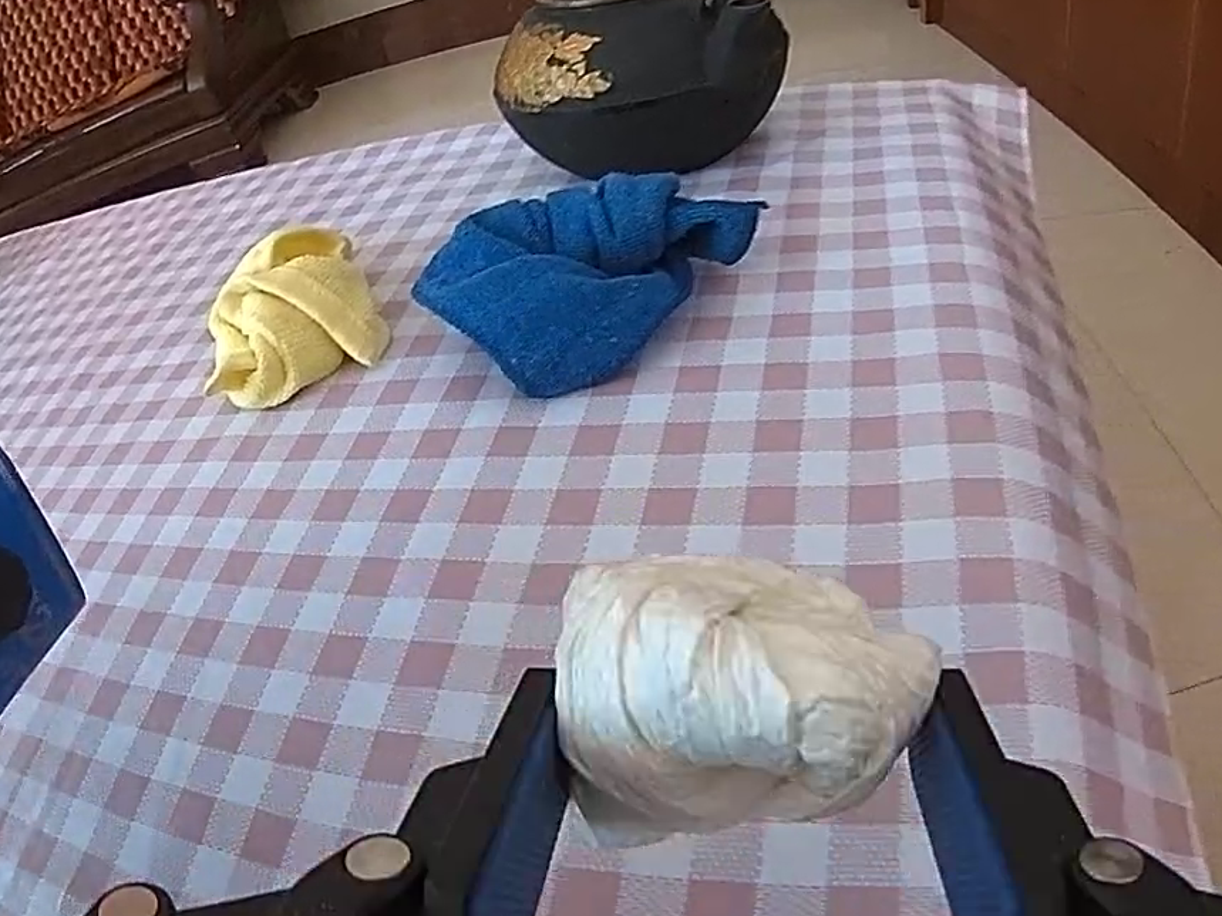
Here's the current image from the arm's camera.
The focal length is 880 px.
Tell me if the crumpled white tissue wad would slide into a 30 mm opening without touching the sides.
No

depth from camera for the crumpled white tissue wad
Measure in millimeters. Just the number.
98

